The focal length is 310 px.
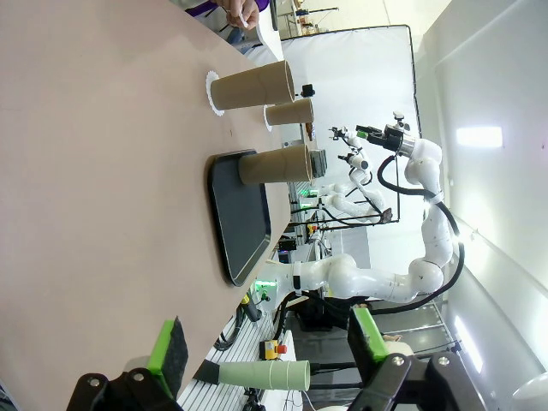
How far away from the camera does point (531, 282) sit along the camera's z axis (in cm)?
178.0

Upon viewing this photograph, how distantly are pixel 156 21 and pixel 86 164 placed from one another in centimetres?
27.2

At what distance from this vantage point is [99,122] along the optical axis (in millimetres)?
287

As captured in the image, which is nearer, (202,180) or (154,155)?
(154,155)

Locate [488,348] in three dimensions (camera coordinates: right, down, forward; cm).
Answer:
(223.1, 143.8, 240.3)

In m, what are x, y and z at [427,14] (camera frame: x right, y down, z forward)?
(2.509, -3.117, 3.848)

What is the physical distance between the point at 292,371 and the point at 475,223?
3.084 metres

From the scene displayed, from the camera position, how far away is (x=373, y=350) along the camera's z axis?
100 mm

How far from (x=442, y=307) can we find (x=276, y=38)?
169.64 inches

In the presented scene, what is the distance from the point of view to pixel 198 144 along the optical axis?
0.516m

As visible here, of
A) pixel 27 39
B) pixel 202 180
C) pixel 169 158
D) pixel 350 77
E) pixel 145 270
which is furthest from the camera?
pixel 350 77

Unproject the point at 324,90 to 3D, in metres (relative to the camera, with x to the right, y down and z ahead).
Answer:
(0.620, -1.379, 3.398)

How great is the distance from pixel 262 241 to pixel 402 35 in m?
3.477

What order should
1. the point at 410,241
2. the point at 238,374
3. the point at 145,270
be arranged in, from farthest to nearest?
1. the point at 410,241
2. the point at 238,374
3. the point at 145,270

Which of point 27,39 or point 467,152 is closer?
point 27,39

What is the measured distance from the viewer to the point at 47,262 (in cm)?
21.2

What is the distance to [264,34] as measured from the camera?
4.036ft

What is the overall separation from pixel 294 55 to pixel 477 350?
13.074 feet

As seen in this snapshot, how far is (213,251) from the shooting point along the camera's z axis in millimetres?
539

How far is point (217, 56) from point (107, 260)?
531mm

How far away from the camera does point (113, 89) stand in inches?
12.15

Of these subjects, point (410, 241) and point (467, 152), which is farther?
point (410, 241)

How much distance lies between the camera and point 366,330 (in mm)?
112
